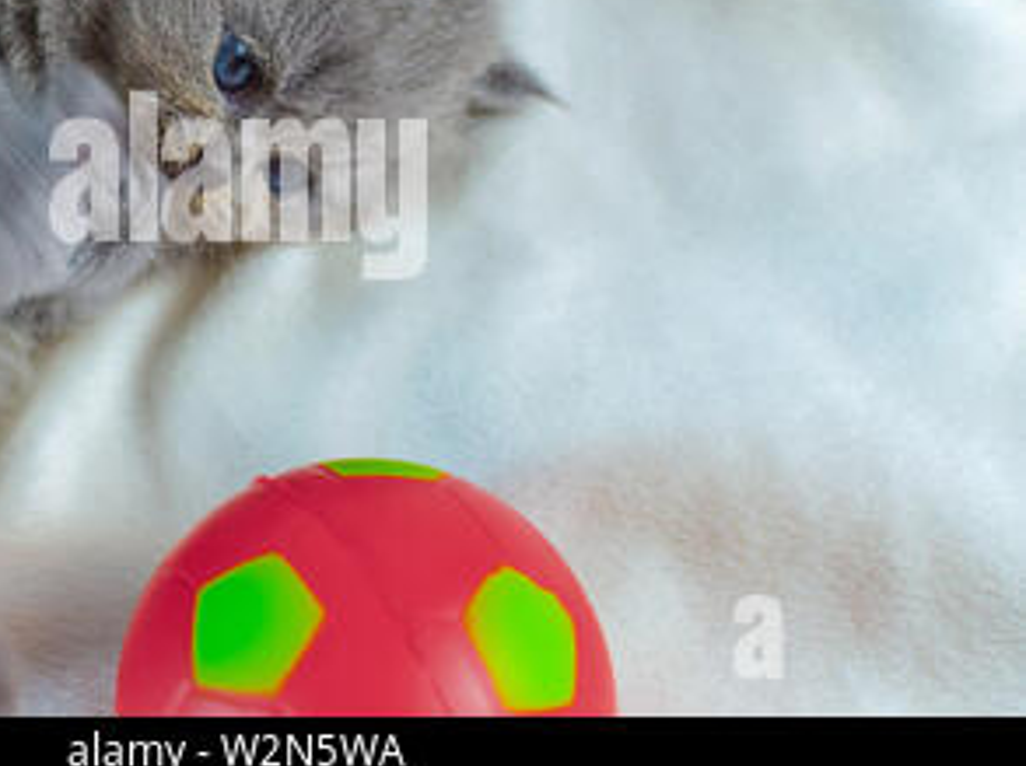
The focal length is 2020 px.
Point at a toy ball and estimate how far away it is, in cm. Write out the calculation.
Pixel: (365, 606)
Edges: (134, 613), (590, 610)
Apparent span = sqrt((590 - 134)^2 + (613 - 610)^2) = 456 px
Actual span ≈ 5.8 cm
Distance = focal length * actual span / apparent span = 2020 * 5.8 / 456 = 25.7 cm
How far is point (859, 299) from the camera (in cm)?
34.2
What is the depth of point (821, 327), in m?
0.338
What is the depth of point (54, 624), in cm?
29.8
